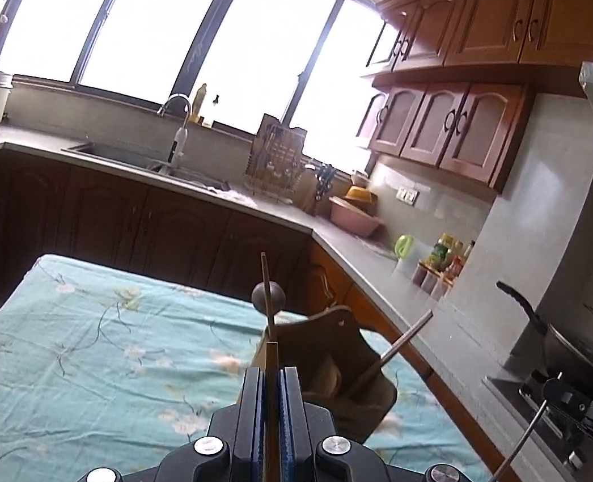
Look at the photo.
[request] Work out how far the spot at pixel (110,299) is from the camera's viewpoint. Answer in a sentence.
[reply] The spot at pixel (110,299) sits about 48 centimetres away.
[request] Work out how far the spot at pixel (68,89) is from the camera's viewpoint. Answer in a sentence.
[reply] The spot at pixel (68,89) sits about 152 centimetres away.
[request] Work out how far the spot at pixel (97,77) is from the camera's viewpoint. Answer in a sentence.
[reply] The spot at pixel (97,77) sits about 160 centimetres away.
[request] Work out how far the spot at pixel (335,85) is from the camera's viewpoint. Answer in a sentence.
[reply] The spot at pixel (335,85) sits about 198 centimetres away.
